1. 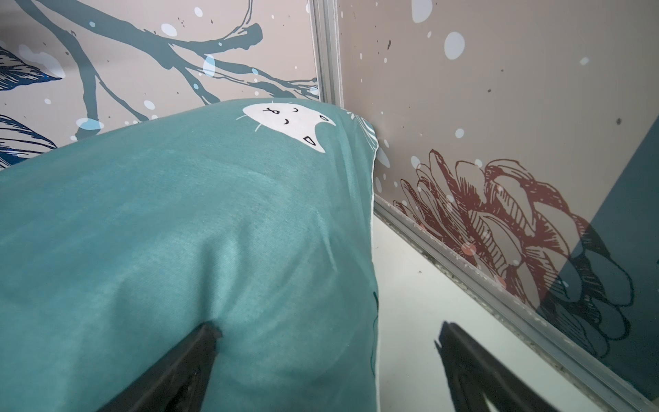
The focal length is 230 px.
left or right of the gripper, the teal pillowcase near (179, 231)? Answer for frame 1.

left

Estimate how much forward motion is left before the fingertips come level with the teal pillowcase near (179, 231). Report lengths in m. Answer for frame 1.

0.02 m

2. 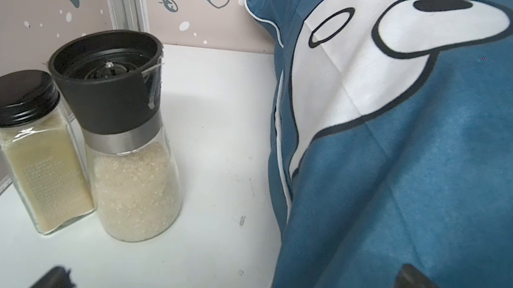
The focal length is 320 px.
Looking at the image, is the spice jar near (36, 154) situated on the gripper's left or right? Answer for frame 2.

left

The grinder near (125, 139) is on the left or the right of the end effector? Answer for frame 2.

left

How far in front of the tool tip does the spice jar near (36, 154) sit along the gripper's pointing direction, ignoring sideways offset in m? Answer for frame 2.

0.10 m

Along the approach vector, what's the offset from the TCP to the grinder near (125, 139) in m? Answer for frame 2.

0.10 m

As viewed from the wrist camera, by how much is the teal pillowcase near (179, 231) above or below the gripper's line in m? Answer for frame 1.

0.03 m up

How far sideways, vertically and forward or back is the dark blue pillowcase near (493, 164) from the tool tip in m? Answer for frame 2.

0.09 m to the right, 0.02 m up and 0.02 m forward

